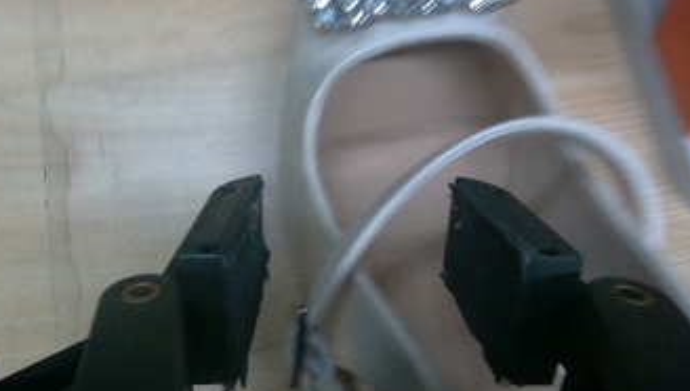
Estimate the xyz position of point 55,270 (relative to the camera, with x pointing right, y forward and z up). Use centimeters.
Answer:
(-9.4, 14.1, -2.4)

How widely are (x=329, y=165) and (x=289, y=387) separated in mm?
73

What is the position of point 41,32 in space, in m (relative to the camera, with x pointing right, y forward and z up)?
(-0.111, 0.159, 0.060)

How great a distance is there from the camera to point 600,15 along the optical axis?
17.9cm

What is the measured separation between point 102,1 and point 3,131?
5.9 cm

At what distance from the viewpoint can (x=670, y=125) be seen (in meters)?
0.162

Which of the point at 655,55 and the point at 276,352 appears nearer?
the point at 276,352

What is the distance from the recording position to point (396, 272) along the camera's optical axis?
150mm

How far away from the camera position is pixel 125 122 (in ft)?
0.506

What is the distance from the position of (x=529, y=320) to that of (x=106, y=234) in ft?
0.423

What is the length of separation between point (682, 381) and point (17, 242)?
0.171m

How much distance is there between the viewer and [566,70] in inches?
6.80

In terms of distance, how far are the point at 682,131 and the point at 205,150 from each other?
16.0 centimetres

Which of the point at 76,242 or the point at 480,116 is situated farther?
the point at 480,116

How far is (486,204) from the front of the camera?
0.302 ft

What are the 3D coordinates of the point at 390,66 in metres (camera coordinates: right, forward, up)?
(0.016, 0.165, 0.046)

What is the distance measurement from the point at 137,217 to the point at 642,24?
0.613 feet

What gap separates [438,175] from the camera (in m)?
0.157

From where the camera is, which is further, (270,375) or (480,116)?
(480,116)

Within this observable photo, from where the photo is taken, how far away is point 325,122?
0.160 meters

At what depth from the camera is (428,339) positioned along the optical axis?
14.5cm
